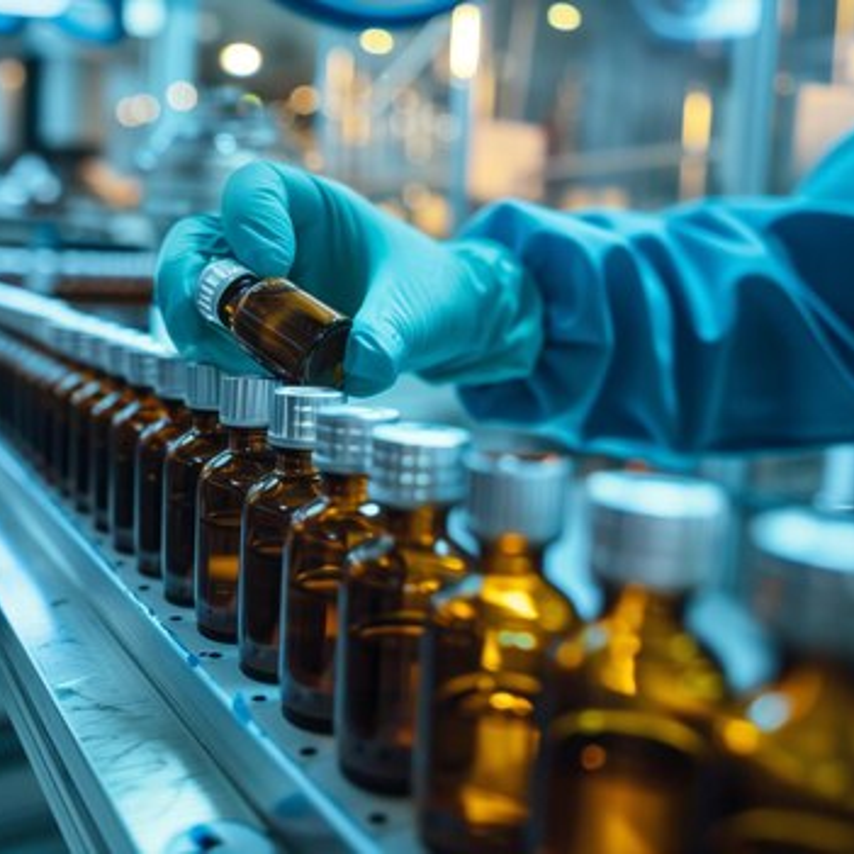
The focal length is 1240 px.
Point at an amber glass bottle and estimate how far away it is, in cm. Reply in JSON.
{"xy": [395, 602], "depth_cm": 26.5}
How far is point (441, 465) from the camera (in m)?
0.253
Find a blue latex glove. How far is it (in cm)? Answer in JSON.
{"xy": [356, 281], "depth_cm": 51.2}
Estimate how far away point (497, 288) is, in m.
0.553
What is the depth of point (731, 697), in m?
0.201
